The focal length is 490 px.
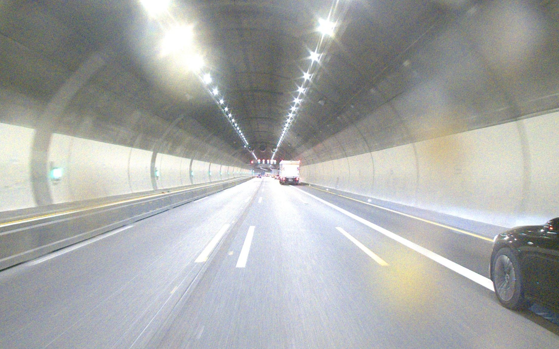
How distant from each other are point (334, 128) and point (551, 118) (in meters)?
29.5

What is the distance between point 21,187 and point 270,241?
12.3m

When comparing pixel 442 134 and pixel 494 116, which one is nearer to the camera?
pixel 494 116

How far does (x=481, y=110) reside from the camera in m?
15.8

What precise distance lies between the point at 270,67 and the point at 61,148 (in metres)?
14.2

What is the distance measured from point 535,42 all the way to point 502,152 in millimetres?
4525

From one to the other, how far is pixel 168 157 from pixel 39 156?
2538 cm

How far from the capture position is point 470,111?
16522 mm

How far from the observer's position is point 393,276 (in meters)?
7.34

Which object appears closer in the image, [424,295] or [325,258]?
[424,295]

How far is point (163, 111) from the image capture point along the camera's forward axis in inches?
1352

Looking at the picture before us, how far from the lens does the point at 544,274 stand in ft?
16.7

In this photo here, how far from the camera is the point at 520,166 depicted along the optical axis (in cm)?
1422

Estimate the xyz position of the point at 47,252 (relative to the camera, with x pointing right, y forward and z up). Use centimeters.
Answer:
(-427, 899, -136)

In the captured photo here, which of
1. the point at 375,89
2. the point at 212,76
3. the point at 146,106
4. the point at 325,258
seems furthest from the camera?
the point at 212,76

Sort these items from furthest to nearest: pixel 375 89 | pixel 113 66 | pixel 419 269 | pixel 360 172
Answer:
pixel 360 172 > pixel 375 89 > pixel 113 66 > pixel 419 269

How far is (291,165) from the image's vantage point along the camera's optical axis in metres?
69.3

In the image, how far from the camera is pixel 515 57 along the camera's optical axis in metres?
12.5

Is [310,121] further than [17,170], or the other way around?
[310,121]

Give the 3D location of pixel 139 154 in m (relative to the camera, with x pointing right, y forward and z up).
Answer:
(-10.16, 35.39, 1.38)

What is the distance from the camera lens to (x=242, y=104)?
160 feet

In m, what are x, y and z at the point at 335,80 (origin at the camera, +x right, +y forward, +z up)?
(3.23, 27.86, 5.15)

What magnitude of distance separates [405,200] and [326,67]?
8062 millimetres
